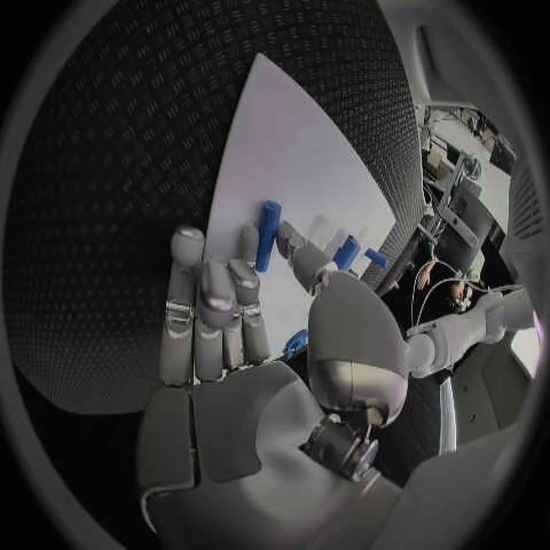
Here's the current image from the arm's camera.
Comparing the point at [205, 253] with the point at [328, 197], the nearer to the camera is the point at [205, 253].
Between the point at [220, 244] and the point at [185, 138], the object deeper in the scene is the point at [220, 244].
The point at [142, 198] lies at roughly 0.07 m from the camera.
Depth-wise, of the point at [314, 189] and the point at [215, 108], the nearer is the point at [215, 108].
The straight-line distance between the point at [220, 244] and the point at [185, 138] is 0.07 m.
